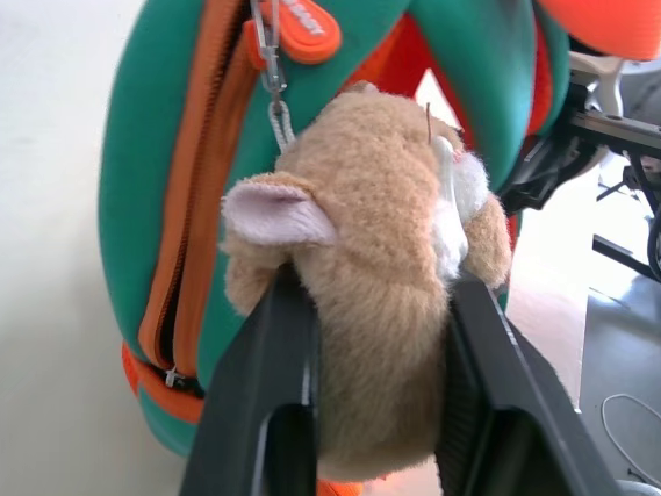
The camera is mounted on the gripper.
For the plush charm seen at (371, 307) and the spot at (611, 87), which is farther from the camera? spot at (611, 87)
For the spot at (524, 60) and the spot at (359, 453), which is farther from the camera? spot at (524, 60)
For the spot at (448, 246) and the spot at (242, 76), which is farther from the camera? spot at (242, 76)
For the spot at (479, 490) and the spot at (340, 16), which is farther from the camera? spot at (340, 16)
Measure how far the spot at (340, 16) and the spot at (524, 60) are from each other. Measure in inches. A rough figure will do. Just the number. 2
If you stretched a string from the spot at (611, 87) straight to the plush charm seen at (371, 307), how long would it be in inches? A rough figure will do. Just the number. 7
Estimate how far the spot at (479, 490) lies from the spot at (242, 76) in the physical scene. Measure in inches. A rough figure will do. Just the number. 4
